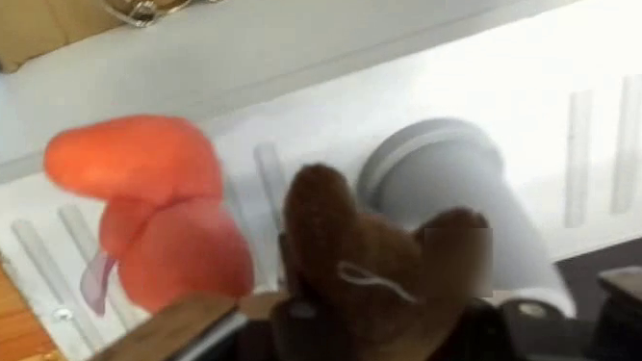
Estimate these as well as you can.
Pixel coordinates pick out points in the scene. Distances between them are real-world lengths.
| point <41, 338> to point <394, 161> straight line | 155 millimetres |
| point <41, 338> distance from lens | 270 millimetres |
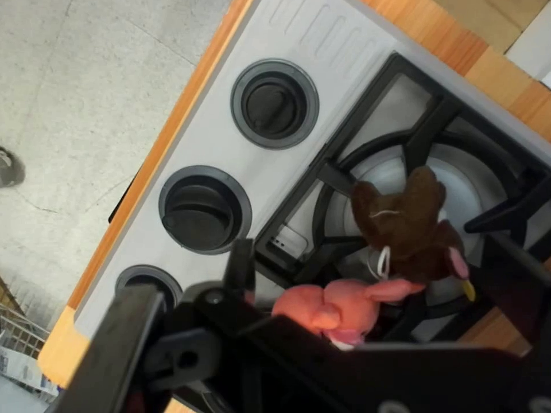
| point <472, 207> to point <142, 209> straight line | 199 millimetres |
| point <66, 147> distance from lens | 932 millimetres |
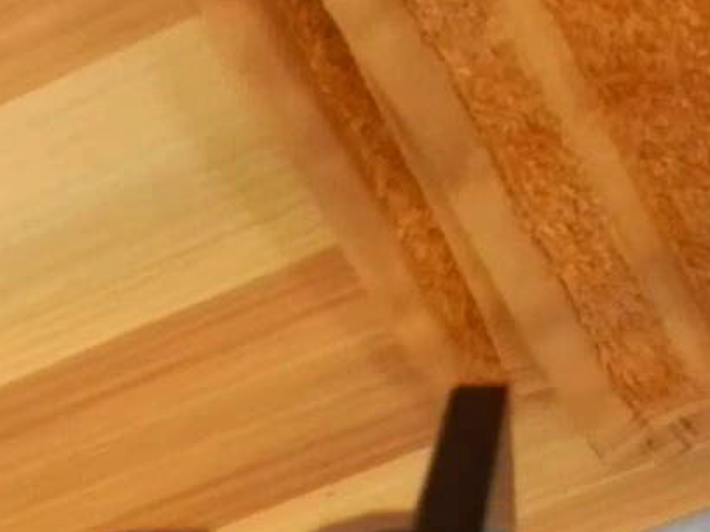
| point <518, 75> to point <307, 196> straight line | 65 millimetres |
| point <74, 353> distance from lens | 335 millimetres |
